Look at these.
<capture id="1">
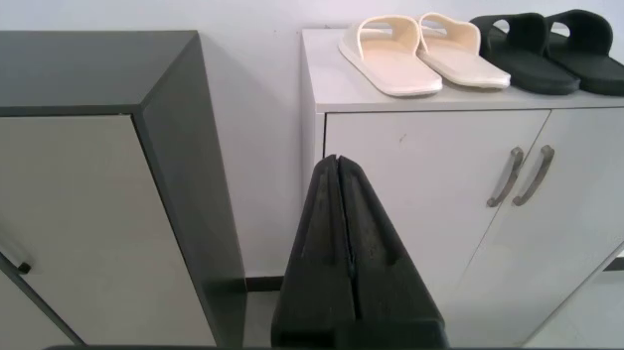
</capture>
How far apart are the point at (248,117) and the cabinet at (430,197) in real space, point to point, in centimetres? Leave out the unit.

40.6

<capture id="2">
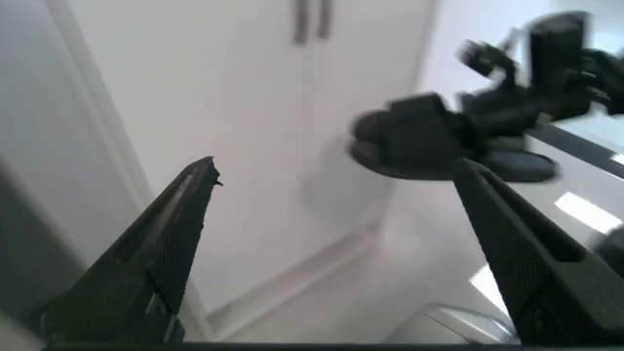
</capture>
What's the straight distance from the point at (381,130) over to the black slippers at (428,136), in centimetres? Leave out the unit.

6.4

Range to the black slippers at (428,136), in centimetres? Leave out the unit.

41.1

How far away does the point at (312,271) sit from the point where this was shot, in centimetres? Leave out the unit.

85.5

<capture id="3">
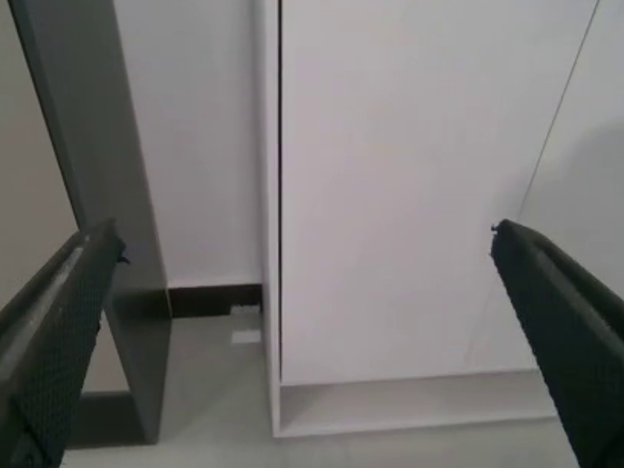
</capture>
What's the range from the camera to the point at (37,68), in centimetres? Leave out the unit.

39.7

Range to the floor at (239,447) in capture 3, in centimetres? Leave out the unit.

74.3

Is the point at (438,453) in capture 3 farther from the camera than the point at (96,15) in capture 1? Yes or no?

Yes.

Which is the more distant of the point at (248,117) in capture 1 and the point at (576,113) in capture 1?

point at (248,117) in capture 1

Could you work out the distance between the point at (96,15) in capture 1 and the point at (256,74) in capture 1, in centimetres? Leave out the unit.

28.2

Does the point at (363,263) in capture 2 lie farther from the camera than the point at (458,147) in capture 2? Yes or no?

Yes.

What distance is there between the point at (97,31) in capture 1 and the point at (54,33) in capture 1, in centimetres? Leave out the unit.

6.1

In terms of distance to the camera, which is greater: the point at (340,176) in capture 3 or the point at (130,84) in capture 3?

point at (130,84) in capture 3

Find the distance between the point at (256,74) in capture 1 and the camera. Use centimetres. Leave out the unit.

63.3

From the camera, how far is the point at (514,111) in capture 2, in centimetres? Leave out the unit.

38.8

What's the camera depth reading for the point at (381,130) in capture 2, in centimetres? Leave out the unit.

44.3

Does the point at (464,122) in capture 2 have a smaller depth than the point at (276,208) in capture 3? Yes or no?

Yes.

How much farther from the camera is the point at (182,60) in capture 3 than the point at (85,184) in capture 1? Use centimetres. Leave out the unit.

30.3

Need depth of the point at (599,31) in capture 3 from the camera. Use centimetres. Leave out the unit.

45.7

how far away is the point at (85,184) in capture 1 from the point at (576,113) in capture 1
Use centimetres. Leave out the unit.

62.7

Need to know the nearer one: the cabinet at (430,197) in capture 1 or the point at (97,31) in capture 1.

cabinet at (430,197) in capture 1

